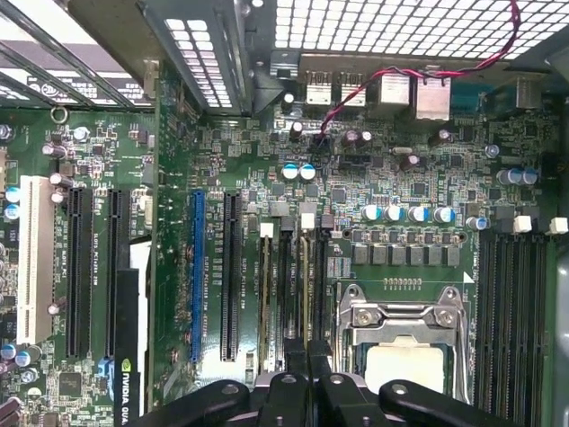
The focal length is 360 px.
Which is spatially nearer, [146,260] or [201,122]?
[146,260]

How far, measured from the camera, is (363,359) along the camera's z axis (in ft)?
0.635

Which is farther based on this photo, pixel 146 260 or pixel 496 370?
pixel 496 370

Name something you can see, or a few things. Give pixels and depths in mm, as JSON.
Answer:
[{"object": "processor socket", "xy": [405, 349], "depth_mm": 192}]

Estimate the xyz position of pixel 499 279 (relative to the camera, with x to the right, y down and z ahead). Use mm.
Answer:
(122, 37, 200)

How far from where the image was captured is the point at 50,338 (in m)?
0.191

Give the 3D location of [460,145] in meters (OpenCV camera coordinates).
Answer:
(0.100, -0.039, 0.203)

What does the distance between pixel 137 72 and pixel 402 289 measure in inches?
6.66

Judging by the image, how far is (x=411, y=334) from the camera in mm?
193

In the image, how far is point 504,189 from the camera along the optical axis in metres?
0.204

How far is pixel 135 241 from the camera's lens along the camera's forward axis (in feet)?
0.454

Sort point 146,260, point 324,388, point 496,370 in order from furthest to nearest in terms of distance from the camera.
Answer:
point 496,370 > point 146,260 > point 324,388

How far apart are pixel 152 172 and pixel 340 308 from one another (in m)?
0.124

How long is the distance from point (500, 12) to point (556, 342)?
0.599ft

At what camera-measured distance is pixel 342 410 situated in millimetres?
84

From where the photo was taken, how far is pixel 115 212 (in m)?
0.188

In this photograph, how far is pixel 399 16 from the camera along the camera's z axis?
13.2cm

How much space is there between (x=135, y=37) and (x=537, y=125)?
21.5 cm
